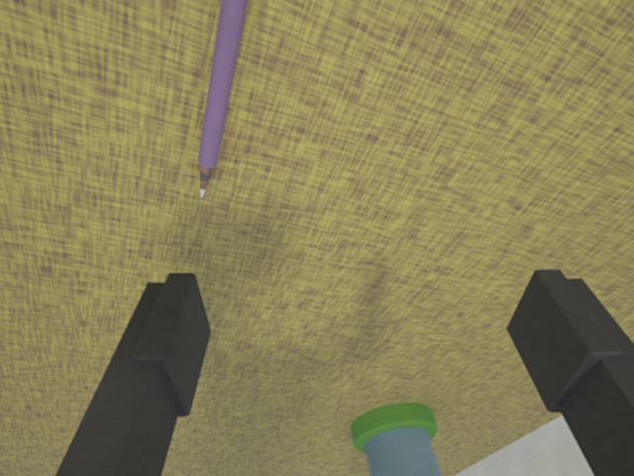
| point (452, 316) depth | 279 mm |
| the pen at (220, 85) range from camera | 138 mm |
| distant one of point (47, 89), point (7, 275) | point (7, 275) |
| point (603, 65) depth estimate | 159 mm |
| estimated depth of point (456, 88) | 158 mm |
